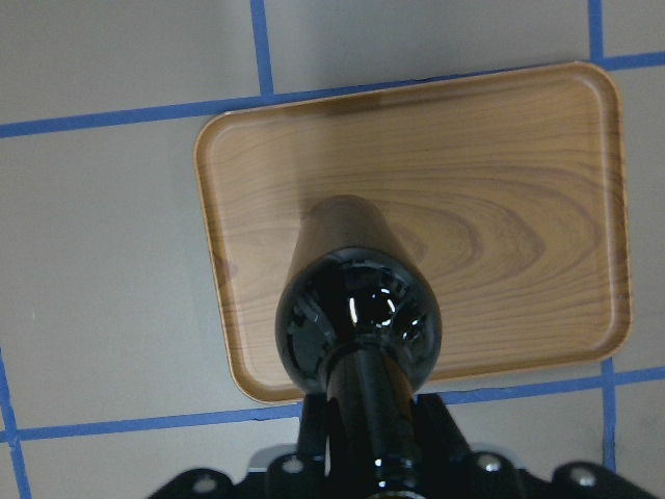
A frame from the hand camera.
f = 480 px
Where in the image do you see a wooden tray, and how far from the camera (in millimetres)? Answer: (520, 187), 362 millimeters
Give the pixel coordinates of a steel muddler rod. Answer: can't see any steel muddler rod
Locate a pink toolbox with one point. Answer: pink toolbox not visible
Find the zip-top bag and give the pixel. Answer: not visible
